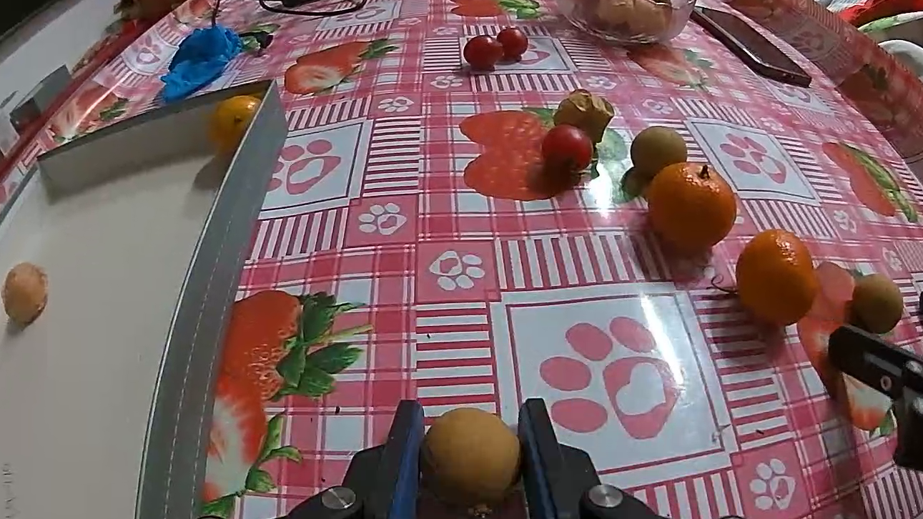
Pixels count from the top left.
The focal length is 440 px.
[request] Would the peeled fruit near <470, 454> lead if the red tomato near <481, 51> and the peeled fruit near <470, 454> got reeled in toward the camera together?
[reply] Yes
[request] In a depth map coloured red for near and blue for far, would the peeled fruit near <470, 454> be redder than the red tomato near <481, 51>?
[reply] Yes
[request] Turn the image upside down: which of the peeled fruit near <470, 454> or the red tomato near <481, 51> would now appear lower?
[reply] The red tomato
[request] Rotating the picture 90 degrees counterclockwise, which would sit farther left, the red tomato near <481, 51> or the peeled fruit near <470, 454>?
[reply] The red tomato
